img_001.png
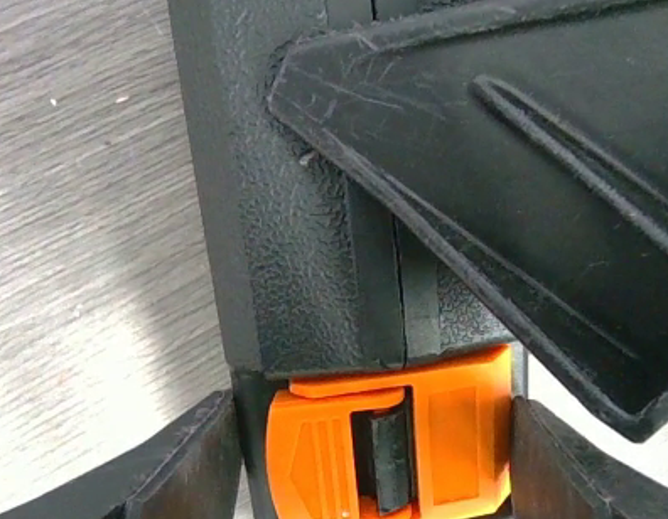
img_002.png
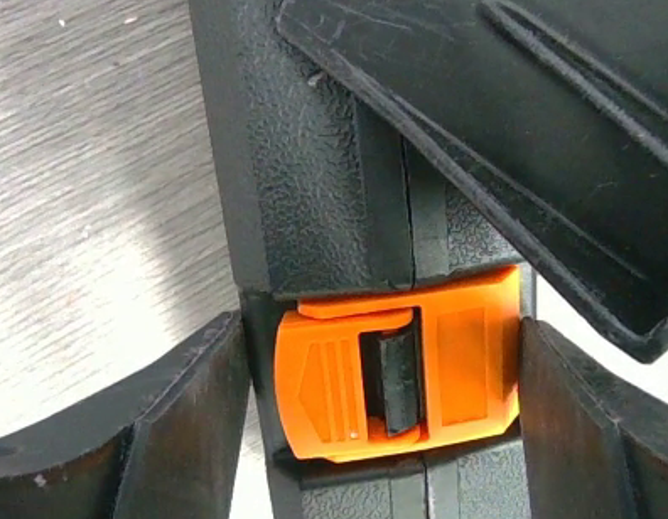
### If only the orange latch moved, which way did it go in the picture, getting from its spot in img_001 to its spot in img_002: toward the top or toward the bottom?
toward the top

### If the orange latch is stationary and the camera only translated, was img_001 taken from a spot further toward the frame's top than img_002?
yes

